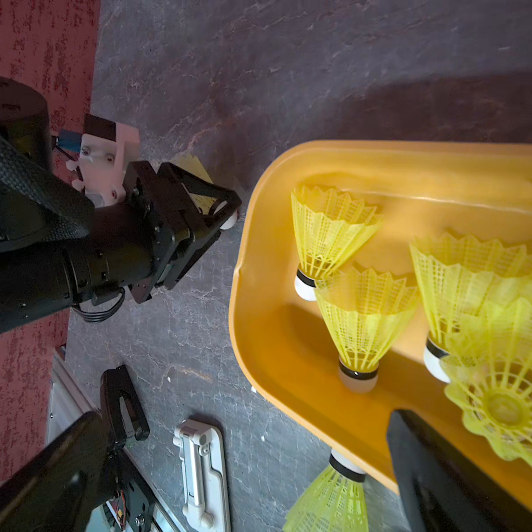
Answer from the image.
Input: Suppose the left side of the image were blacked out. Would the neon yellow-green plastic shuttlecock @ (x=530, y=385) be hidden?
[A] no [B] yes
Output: [A] no
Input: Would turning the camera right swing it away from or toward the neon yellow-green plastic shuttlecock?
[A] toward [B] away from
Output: [A] toward
